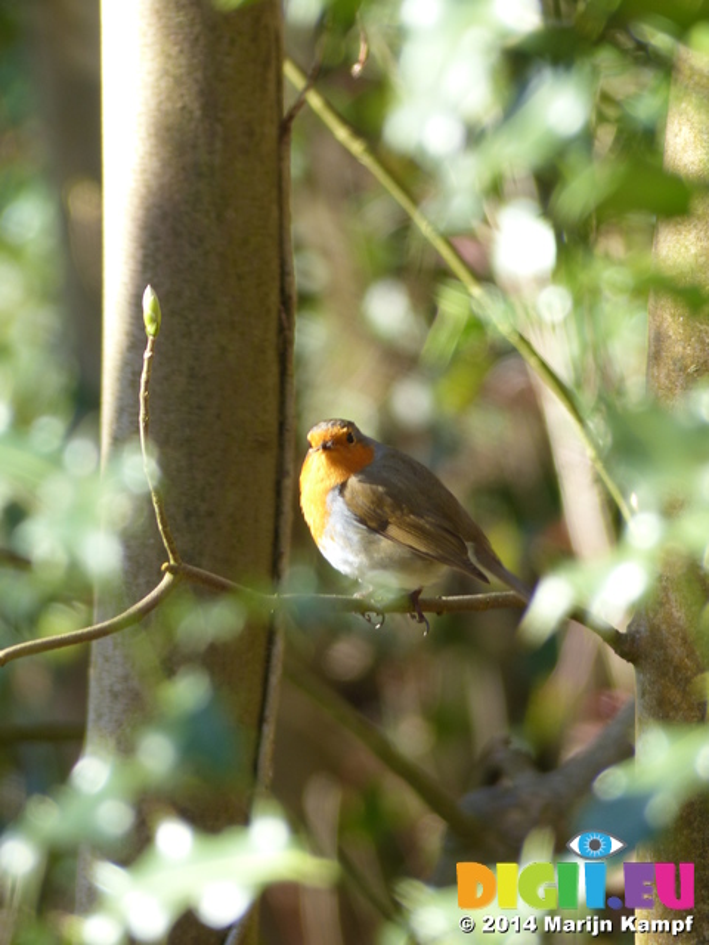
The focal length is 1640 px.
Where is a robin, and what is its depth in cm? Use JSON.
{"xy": [389, 514], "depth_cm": 74.2}
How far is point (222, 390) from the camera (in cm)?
58.9
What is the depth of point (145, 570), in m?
0.583
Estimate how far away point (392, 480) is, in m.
0.757
